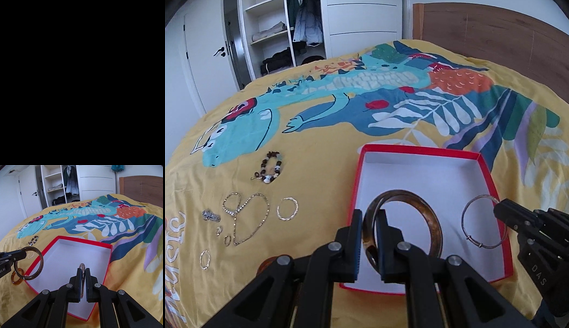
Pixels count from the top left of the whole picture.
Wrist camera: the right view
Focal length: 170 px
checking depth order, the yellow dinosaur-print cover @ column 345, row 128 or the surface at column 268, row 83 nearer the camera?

the yellow dinosaur-print cover @ column 345, row 128

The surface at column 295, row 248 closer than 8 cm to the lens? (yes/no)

no

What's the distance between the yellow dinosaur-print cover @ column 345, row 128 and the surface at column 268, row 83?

75.2 cm

